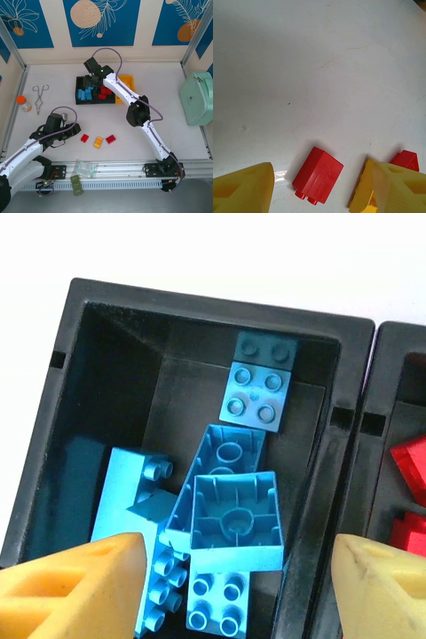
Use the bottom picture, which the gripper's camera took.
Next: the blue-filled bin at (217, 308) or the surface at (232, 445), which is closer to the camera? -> the blue-filled bin at (217, 308)
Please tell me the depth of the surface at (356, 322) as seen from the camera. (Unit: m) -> 0.114 metres
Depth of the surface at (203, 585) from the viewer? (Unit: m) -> 0.173 metres
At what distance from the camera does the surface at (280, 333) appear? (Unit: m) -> 0.122 metres
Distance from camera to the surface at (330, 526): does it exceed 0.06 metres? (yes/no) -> yes
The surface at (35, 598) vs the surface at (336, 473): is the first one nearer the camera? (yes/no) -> yes
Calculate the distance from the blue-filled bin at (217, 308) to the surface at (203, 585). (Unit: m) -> 0.131 metres
